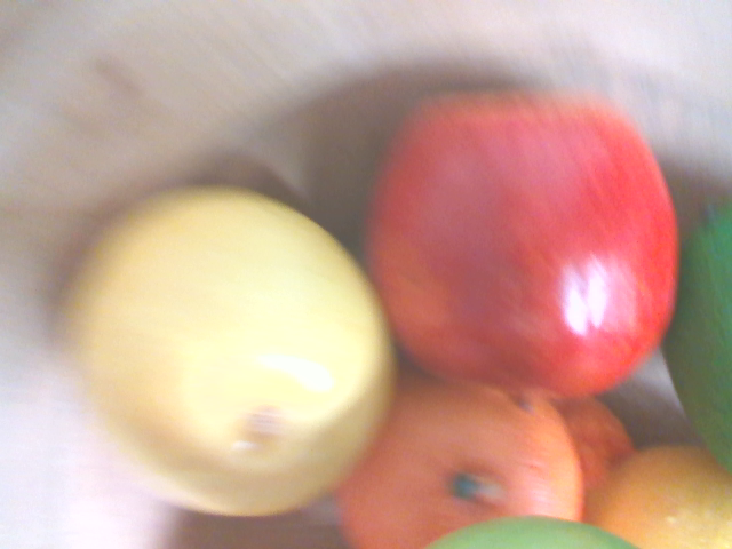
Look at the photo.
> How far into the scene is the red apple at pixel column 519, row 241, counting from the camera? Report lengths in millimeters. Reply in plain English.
The red apple at pixel column 519, row 241 appears at a camera distance of 146mm.
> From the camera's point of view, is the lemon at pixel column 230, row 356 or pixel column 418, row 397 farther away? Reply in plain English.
Between pixel column 418, row 397 and the lemon at pixel column 230, row 356, the more distant from the lens is pixel column 418, row 397.
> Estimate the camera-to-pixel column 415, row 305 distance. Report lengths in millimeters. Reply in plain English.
The camera is separated from pixel column 415, row 305 by 159mm.
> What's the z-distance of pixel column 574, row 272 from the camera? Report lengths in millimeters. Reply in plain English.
The range from the camera to pixel column 574, row 272 is 146mm.
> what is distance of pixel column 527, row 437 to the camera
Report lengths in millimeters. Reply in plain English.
Pixel column 527, row 437 sits 179mm from the camera.
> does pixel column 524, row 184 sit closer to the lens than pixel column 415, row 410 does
yes
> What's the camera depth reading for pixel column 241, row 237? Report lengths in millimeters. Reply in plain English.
Pixel column 241, row 237 sits 149mm from the camera.
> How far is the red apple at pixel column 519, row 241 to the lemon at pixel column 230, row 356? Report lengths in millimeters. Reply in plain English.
The estimated distance from the lemon at pixel column 230, row 356 to the red apple at pixel column 519, row 241 is 65mm.
